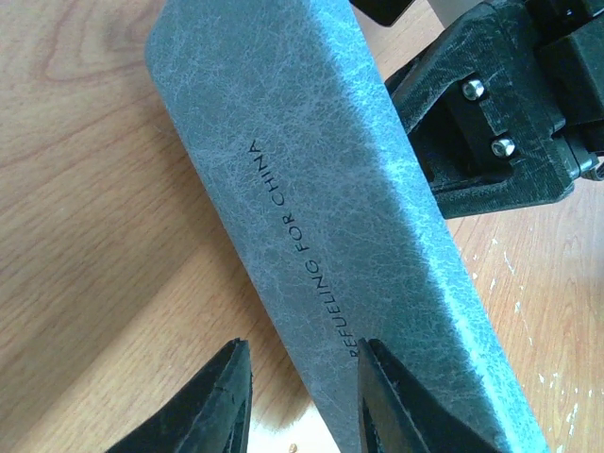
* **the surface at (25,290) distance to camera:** 10.2cm
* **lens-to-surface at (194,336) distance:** 12.8cm
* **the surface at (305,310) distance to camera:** 10.6cm
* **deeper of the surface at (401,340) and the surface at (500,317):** the surface at (500,317)
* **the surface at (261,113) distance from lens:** 8.9cm
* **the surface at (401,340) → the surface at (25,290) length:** 10.2cm
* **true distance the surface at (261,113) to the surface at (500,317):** 24.7cm
